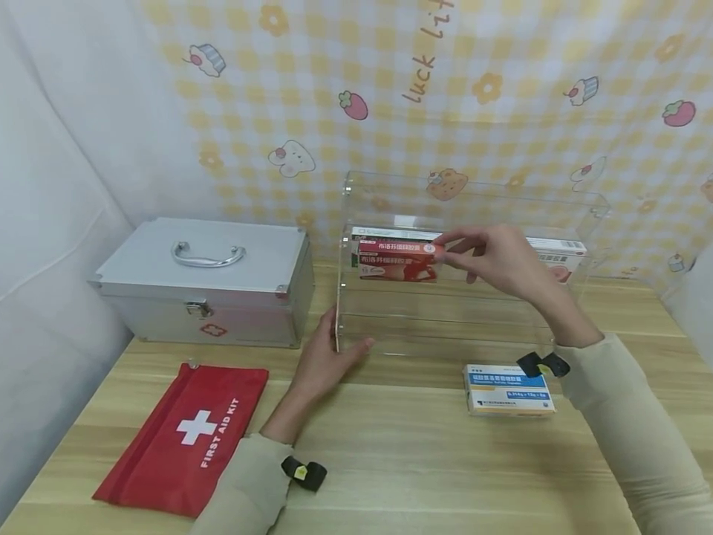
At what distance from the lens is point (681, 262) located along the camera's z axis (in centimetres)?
61.7

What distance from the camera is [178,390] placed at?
20.40 inches

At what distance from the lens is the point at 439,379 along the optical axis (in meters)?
0.544

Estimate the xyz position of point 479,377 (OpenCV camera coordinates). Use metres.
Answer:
(0.193, 0.191, 0.522)

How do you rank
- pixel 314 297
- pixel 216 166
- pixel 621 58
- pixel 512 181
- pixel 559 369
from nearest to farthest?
pixel 559 369 → pixel 621 58 → pixel 512 181 → pixel 216 166 → pixel 314 297

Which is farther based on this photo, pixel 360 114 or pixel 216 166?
pixel 216 166

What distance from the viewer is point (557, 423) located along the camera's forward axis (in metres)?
0.484

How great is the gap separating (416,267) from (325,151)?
0.882 feet

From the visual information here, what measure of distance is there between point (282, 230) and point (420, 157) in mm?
251

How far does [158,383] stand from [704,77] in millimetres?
912

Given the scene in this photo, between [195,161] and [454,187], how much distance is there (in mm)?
427

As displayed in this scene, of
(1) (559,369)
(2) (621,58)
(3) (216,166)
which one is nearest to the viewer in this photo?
(1) (559,369)

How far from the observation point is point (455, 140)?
48.9cm

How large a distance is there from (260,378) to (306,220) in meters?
0.323

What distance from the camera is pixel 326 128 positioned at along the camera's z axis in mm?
534

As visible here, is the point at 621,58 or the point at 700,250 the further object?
the point at 700,250

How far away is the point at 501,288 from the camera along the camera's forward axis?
353mm

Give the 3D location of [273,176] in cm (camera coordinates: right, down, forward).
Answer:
(-13.7, -17.1, 60.9)

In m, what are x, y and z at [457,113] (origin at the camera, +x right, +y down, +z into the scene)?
(0.138, -0.232, 0.457)

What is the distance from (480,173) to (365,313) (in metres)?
0.339

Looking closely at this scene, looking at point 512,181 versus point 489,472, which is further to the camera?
point 512,181

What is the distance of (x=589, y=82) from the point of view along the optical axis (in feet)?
1.381

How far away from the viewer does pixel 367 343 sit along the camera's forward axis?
1.729 feet
